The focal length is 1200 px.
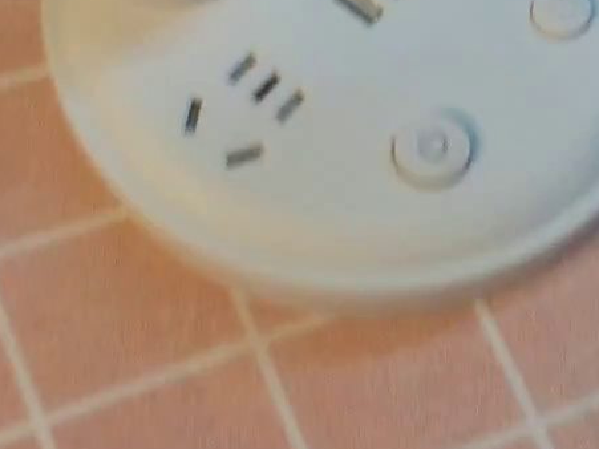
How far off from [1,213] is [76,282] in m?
0.022

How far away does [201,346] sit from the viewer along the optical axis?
25.0 cm

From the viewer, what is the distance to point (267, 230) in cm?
22.8

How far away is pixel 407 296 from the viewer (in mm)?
231

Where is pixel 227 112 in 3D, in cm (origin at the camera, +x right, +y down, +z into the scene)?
(-1.4, -2.2, 23.2)

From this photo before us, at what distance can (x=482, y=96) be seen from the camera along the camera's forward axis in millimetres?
233

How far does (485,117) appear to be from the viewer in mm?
232

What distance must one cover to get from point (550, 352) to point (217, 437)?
0.234 feet

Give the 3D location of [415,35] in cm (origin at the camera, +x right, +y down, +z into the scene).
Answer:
(2.3, -3.7, 23.6)

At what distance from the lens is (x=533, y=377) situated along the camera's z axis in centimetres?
24.8

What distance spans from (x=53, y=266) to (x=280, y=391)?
0.178ft

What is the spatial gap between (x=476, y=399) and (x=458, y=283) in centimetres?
3.1

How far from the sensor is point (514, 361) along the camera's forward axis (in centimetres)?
24.9

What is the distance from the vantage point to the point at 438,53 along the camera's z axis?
0.235m

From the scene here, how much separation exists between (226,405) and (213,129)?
0.188ft

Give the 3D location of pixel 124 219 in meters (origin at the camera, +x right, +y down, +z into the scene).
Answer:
(-0.037, -0.001, 0.258)

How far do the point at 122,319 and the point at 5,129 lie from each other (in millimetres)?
49

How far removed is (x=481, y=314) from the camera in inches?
9.91
